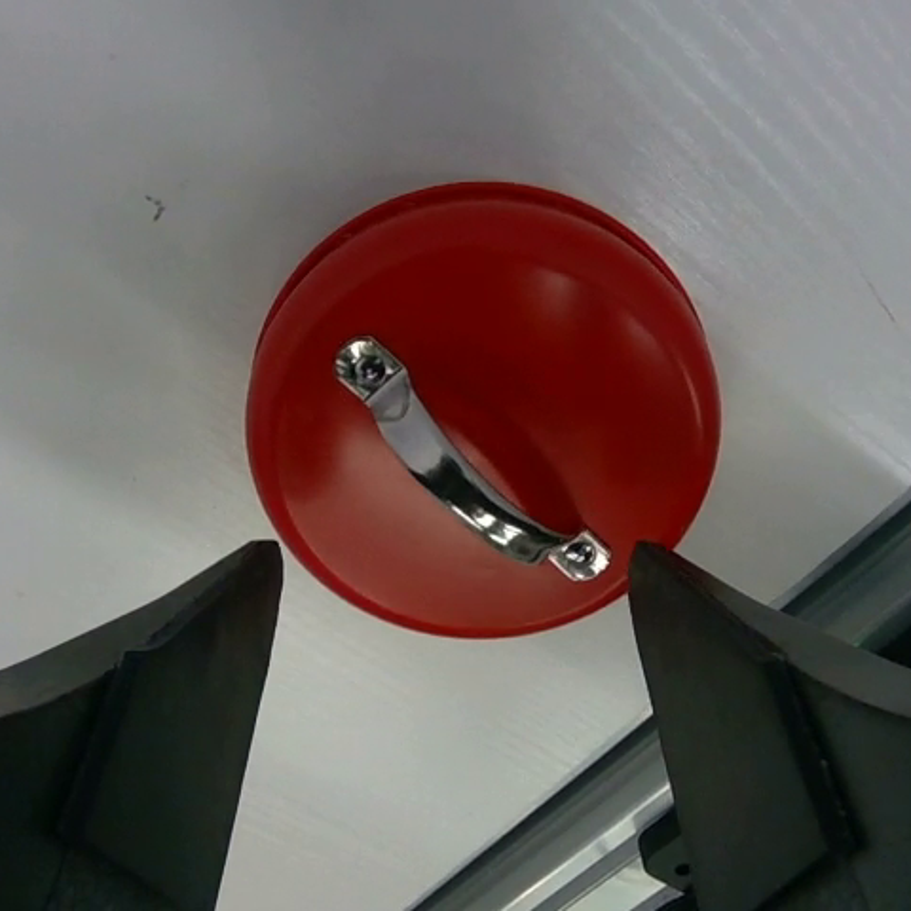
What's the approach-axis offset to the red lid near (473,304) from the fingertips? 36 millimeters
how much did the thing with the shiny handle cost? can't tell from the photo
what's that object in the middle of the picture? it's a round red lid with a shiny metal handle.
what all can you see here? a red lid with a metal handle, a white surface, two dark gripper fingers and some metal framing at the lower right.
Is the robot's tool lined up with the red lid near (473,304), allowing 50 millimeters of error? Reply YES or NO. YES
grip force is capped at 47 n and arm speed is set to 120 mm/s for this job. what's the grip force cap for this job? the grip force is capped at 47 n.
